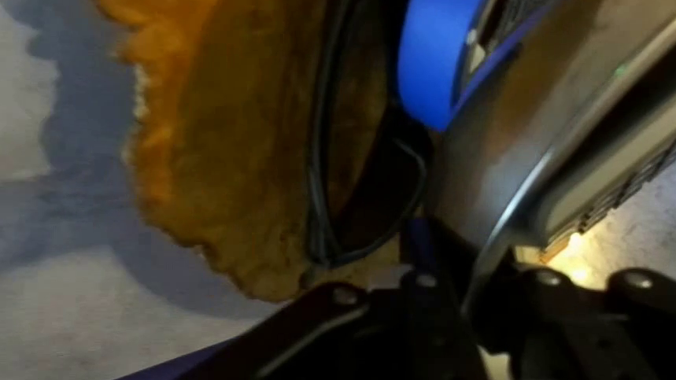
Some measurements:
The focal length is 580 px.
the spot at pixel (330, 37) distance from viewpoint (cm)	20.4
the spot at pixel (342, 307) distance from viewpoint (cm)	11.5
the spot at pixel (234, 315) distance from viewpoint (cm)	33.2
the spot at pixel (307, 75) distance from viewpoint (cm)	22.7
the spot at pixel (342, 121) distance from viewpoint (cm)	25.2
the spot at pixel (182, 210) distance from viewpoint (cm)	20.7
